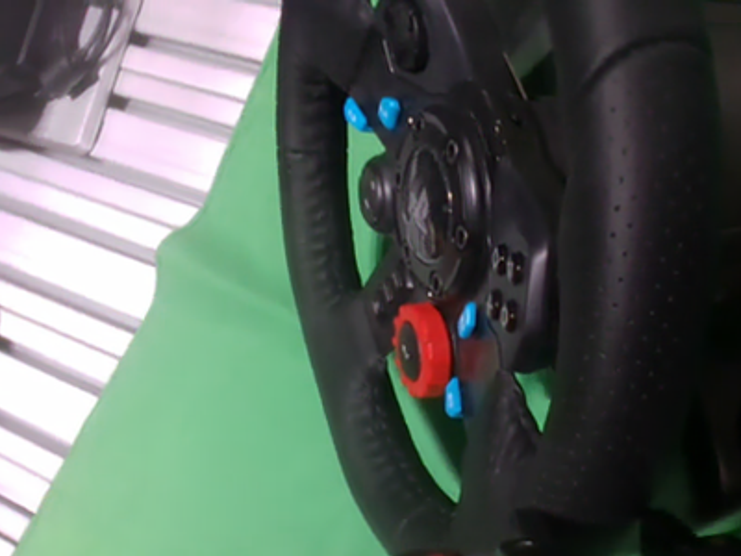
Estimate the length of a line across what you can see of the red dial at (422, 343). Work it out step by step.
Real size: about 3.3 cm
Endpoints: (422, 304), (422, 397)
Size in pixels = 397 - 304 = 93 px
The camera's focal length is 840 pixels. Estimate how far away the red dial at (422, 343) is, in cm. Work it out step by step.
Distance = focal length * real size / size in pixels = 840 * 3.3 / 93 = 29.8 cm
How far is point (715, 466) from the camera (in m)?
0.267
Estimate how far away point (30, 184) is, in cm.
58.2
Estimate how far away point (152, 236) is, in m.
0.542
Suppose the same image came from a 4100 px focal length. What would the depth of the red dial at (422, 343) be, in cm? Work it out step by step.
Distance = focal length * real size / size in pixels = 4100 * 3.3 / 93 = 145.5 cm
